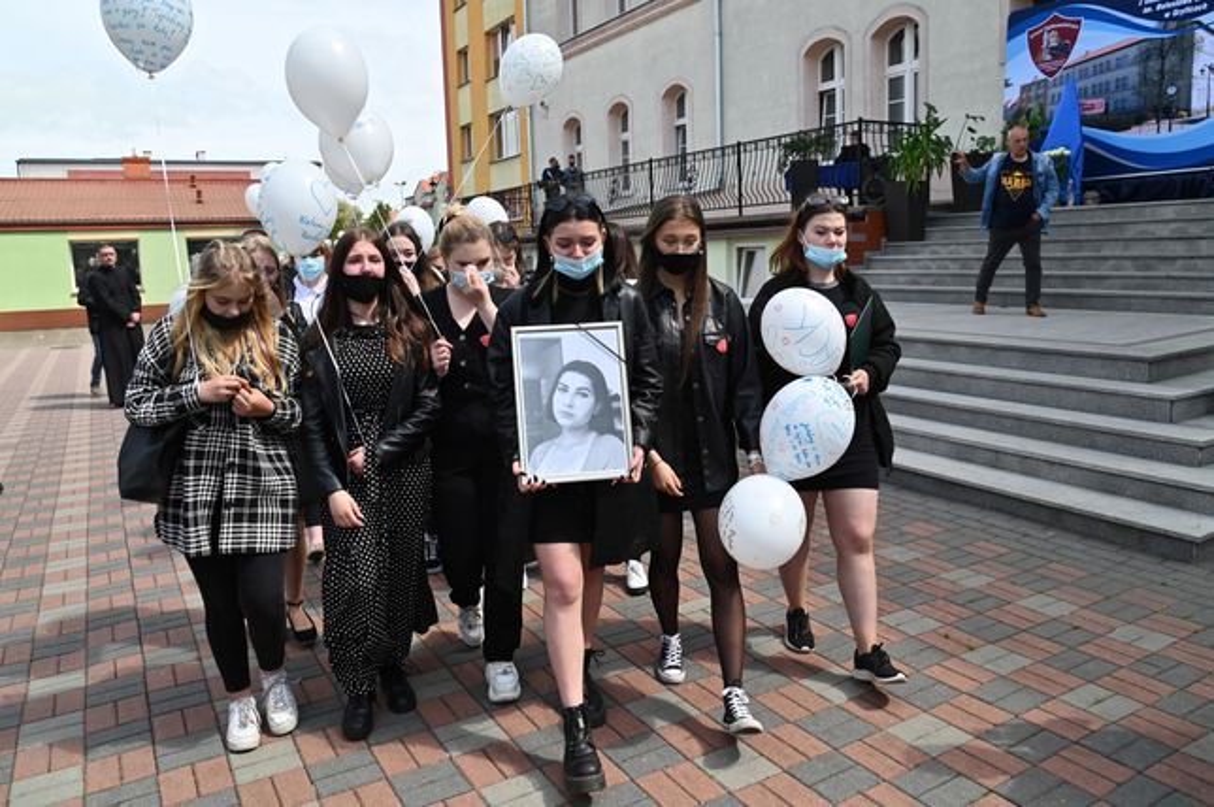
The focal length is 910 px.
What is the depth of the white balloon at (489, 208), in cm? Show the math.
Endpoints: (470, 200), (508, 222)
Actual span ≈ 33.9 cm
Apparent span = √((508 − 470)² + (222 − 200)²) = 44 px
Depth = focal length × actual span ÷ apparent span = 910 × 33.9 ÷ 44 = 701.1 cm
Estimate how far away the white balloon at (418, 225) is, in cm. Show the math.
Endpoints: (399, 210), (431, 248)
Actual span ≈ 39.2 cm
Apparent span = √((431 − 399)² + (248 − 210)²) = 50 px
Depth = focal length × actual span ÷ apparent span = 910 × 39.2 ÷ 50 = 713.4 cm
